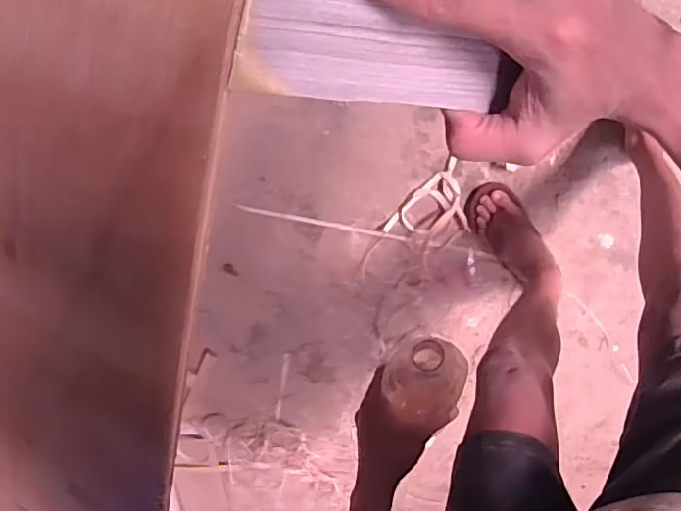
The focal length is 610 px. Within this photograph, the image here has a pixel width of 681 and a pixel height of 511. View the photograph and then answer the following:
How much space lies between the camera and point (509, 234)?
1.057 meters

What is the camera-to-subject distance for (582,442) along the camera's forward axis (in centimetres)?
122.9

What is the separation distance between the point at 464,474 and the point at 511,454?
0.052 m

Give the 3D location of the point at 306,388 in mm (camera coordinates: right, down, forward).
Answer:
(-77, 317, 1414)

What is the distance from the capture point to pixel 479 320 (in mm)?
1201

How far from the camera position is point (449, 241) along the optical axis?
3.727 ft

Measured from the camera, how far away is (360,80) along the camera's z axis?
0.728ft

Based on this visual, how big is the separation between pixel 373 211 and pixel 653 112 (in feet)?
3.018

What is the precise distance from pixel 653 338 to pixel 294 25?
541mm

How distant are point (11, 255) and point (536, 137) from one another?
0.808 feet

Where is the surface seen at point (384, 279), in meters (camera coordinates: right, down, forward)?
(0.089, 0.048, 1.219)

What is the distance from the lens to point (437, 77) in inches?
9.38

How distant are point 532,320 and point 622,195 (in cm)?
35.0

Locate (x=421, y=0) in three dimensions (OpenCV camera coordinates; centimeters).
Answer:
(2.9, -8.7, 19.5)

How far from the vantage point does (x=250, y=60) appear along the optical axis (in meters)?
0.196

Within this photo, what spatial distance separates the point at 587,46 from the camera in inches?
8.16

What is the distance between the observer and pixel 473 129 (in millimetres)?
247
